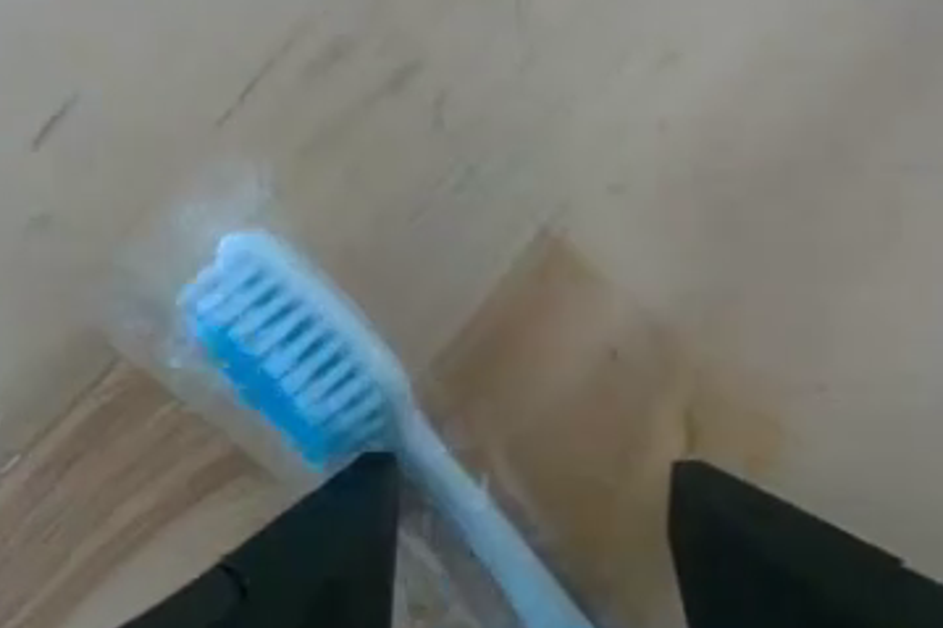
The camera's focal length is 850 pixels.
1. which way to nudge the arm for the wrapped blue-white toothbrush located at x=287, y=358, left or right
left
